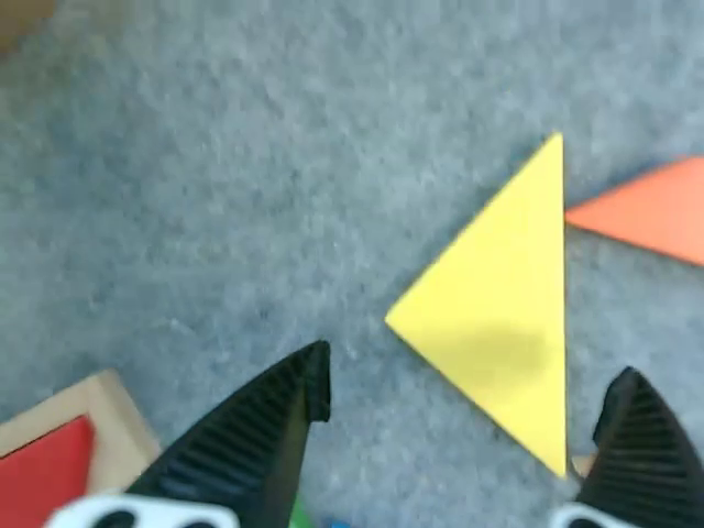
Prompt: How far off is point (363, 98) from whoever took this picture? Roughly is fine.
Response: Roughly 15 cm.

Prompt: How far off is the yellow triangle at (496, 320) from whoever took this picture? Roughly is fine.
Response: Roughly 14 cm.

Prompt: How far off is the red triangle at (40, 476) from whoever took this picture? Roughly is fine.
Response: Roughly 17 cm.

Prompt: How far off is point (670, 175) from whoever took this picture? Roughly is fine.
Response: Roughly 12 cm.

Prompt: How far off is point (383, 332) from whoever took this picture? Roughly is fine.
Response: Roughly 15 cm.

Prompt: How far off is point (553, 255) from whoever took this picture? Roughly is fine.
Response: Roughly 13 cm.

